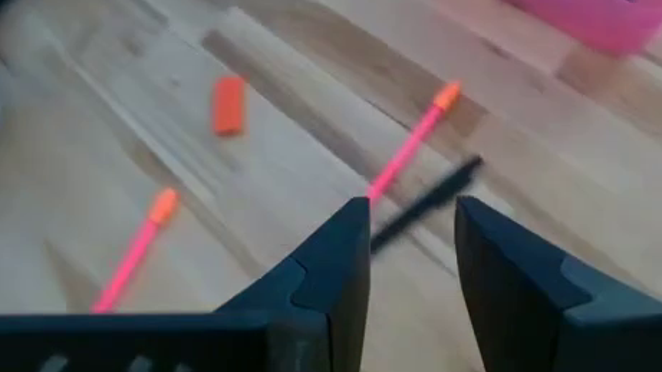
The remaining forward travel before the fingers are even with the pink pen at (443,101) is 21 cm.
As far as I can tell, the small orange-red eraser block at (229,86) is 37 cm from the camera.
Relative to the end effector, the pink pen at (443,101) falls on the right.
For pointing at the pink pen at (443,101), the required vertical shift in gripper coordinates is down.
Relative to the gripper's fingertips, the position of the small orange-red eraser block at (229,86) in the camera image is higher.
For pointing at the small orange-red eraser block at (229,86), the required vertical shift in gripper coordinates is down.
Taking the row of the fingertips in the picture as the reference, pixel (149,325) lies below it.
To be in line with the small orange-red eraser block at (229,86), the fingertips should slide 13 cm to the left.
